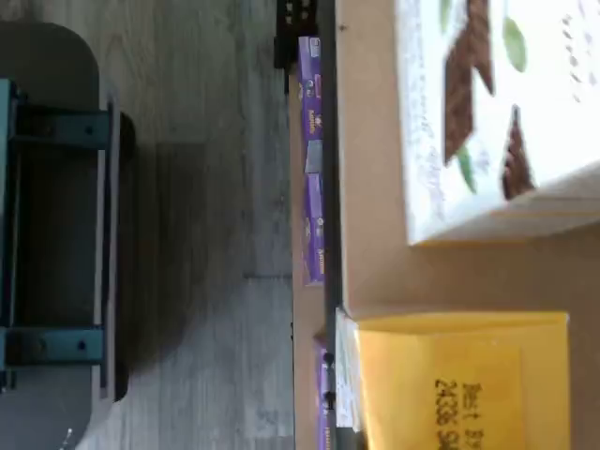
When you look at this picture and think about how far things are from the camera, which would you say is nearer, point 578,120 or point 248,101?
point 578,120

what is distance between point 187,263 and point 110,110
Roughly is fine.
about 36 cm

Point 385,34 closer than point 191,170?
yes

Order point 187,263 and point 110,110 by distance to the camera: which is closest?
point 110,110

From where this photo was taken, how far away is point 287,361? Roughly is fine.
about 96 cm

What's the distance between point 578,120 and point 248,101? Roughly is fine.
about 95 cm

